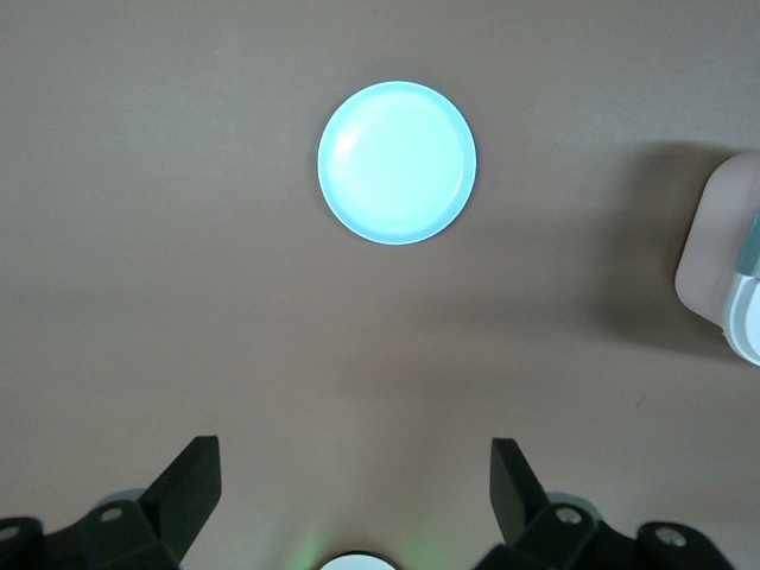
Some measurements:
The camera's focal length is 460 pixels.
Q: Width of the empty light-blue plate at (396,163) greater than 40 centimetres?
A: No
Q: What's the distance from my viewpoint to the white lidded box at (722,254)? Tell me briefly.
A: 48.3 centimetres from the camera.
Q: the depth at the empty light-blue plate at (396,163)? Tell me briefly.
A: 54.6 centimetres from the camera.
